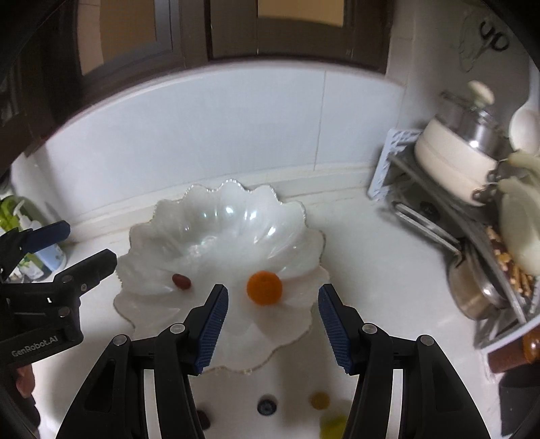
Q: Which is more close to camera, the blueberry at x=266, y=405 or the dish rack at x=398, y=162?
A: blueberry
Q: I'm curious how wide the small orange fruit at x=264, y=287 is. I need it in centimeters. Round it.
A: 4
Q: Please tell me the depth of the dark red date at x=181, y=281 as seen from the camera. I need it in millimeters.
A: 267
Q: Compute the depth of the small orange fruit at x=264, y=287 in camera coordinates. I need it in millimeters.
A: 247
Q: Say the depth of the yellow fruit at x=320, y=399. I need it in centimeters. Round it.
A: 18
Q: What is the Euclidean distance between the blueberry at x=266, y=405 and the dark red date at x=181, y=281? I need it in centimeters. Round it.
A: 20
